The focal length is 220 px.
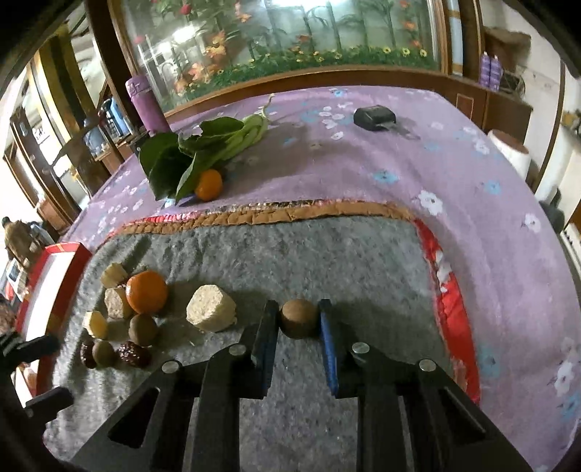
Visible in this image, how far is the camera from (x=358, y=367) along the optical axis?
2.78 inches

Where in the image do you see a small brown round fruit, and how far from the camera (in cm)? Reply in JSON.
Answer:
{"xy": [299, 323], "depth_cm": 10.5}

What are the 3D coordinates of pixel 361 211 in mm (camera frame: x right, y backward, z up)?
(45, -150, 26)

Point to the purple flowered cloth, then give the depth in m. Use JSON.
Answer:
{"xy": [454, 174], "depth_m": 0.178}

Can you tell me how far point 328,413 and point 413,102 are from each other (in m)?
0.476

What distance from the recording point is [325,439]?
0.264 feet

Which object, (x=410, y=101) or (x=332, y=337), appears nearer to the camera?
(x=332, y=337)

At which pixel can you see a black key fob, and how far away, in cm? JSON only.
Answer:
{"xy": [374, 117], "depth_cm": 24.7}

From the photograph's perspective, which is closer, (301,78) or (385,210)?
(385,210)

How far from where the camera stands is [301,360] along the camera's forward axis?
0.110 metres

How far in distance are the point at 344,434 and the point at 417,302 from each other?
8.2cm

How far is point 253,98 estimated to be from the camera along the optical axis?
0.498 metres

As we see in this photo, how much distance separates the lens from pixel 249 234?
170 mm

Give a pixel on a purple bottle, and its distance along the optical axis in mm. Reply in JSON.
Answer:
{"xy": [143, 104], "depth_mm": 385}

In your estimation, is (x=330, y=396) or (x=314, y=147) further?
(x=314, y=147)

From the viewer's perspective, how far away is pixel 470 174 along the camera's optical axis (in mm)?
173

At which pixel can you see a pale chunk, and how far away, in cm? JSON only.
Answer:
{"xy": [211, 313], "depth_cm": 11.8}

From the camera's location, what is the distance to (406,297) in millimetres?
116

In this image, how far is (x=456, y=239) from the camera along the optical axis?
0.136 meters

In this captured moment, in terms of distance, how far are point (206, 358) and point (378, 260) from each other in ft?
0.409

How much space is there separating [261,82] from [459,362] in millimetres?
1301

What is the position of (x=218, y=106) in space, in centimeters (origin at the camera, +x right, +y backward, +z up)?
(-45.8, -105.1, 83.5)
